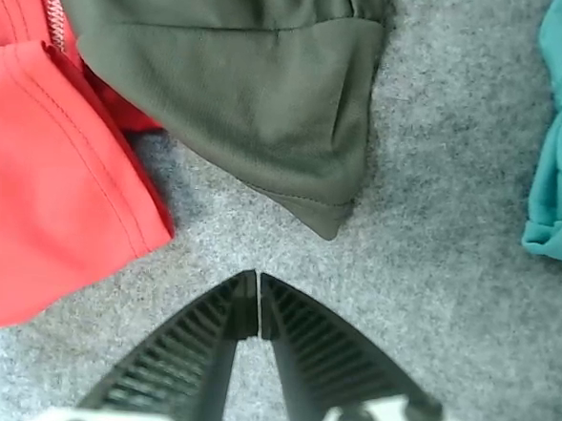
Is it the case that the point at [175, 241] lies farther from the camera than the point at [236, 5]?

Yes.

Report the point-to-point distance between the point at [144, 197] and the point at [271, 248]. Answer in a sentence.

The actual distance between the point at [144, 197] and the point at [271, 248] is close to 0.060 metres.

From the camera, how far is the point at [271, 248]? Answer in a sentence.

The range from the camera to the point at [271, 248] is 0.197 metres.

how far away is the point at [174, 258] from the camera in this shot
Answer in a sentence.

The range from the camera to the point at [174, 258] is 0.208 metres.

